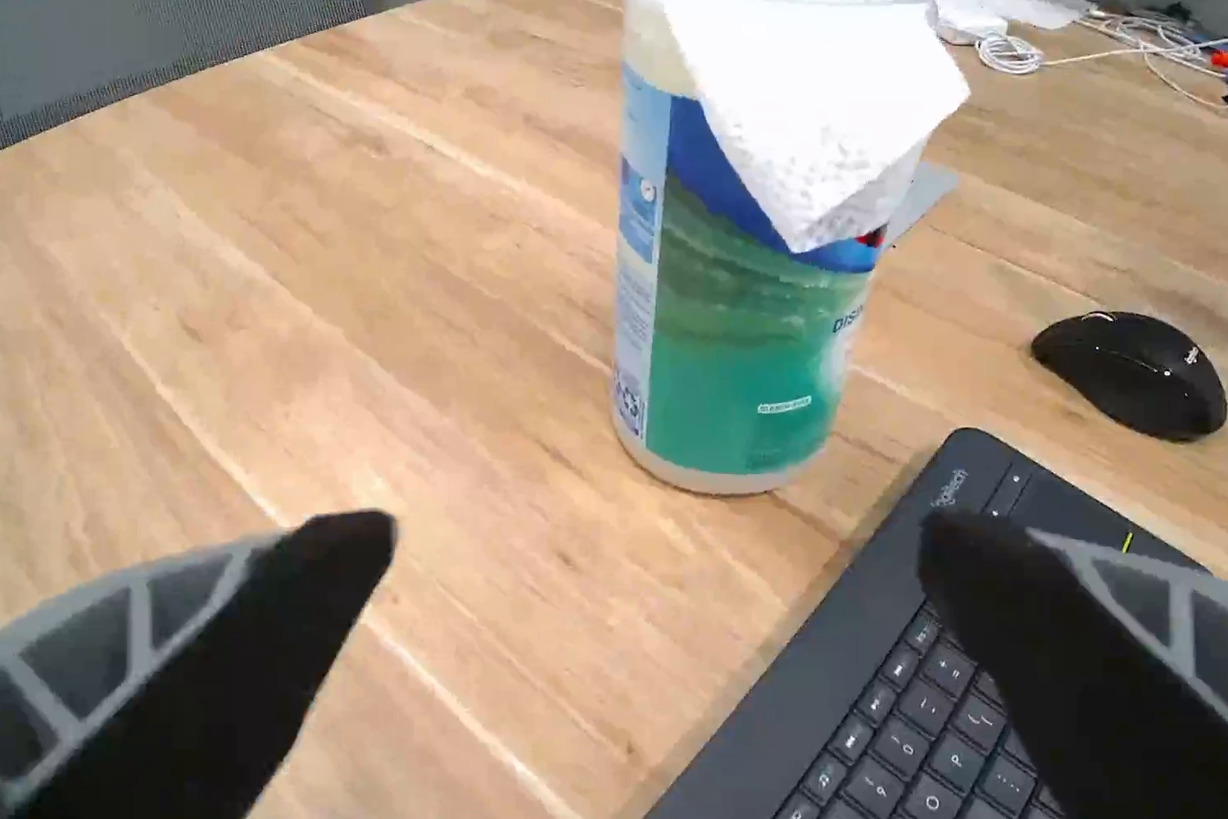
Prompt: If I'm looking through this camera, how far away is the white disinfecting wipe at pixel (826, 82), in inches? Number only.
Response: 8.7

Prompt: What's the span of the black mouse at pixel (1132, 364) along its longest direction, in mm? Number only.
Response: 96

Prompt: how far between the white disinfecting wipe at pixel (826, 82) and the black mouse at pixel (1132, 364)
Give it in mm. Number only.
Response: 283

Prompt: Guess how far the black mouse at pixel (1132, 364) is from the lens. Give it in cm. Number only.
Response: 40.1

